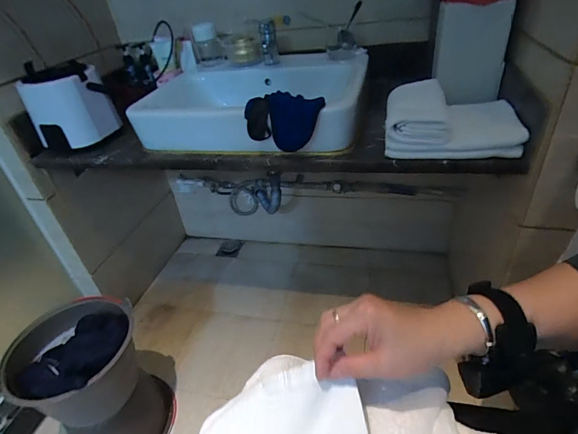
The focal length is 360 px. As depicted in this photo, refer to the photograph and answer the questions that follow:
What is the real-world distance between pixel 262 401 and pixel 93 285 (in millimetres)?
1036

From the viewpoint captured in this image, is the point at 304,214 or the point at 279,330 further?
the point at 304,214

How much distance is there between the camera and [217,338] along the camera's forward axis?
1.203 meters

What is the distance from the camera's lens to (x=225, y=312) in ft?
4.252

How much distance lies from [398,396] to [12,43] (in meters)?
1.062

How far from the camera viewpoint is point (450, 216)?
4.329ft

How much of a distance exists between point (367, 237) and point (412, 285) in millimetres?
273

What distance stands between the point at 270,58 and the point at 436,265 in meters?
1.008

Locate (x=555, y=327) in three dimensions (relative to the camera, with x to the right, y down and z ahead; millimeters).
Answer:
(242, 100, 325)

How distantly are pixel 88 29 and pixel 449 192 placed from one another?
4.013ft

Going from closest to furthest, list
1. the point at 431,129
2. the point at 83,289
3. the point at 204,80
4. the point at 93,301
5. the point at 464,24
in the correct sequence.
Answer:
the point at 431,129
the point at 464,24
the point at 93,301
the point at 204,80
the point at 83,289

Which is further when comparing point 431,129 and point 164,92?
point 164,92

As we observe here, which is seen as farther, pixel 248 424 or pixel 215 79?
pixel 215 79

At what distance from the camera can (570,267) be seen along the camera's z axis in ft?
1.137

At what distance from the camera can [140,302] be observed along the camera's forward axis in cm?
136.9

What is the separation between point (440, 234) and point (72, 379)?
123.7 cm

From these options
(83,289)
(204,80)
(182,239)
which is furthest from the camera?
(182,239)

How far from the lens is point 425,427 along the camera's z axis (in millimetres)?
344

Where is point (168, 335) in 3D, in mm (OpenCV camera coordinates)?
(-420, 411, 1246)

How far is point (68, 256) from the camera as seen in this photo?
113.7 cm

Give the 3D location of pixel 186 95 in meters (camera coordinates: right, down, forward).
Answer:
(-0.295, -0.351, 1.032)

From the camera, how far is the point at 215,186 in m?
1.480

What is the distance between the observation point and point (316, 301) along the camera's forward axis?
128.9 cm
